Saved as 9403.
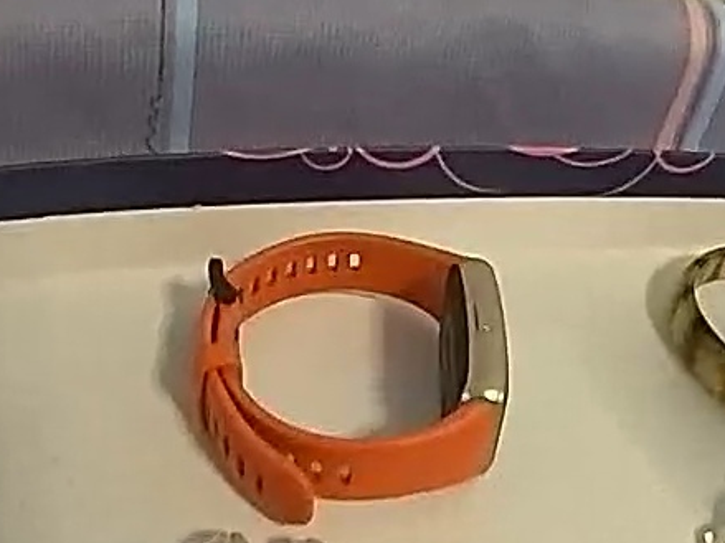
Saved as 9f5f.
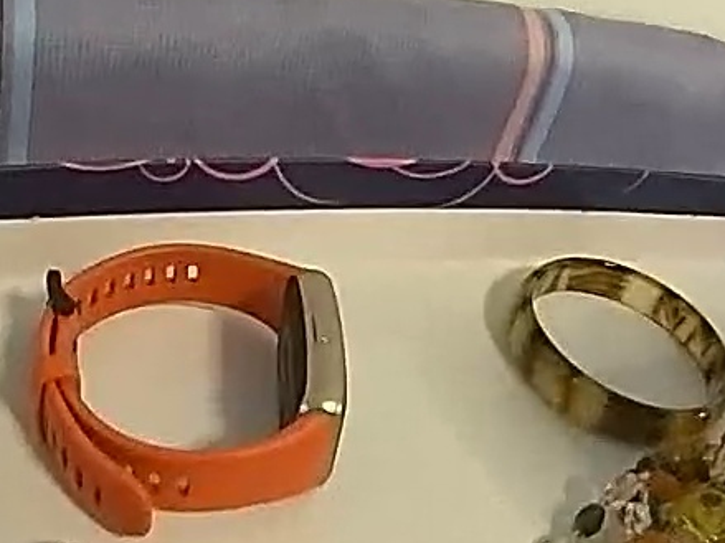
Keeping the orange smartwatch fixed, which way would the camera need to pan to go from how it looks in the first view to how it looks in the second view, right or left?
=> Right.
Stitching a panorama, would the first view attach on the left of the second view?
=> Yes.
